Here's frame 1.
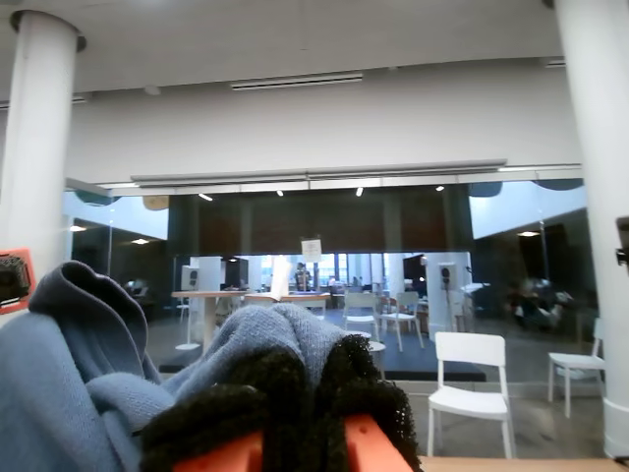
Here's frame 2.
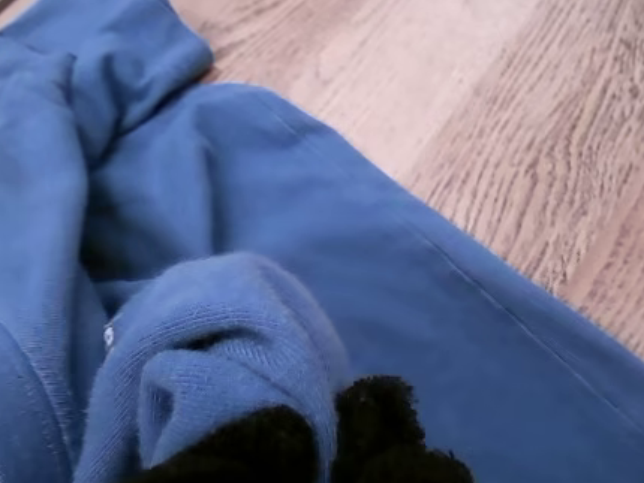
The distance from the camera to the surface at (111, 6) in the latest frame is 0.3 m.
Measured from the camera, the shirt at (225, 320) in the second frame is 0.1 m away.
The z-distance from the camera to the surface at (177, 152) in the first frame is 2.9 m.
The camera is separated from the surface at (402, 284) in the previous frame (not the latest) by 3.1 m.
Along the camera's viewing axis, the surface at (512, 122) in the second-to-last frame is 2.7 m out.
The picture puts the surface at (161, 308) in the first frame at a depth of 3.3 m.
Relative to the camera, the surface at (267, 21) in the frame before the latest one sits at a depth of 2.2 m.
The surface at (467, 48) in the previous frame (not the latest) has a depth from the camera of 2.5 m.
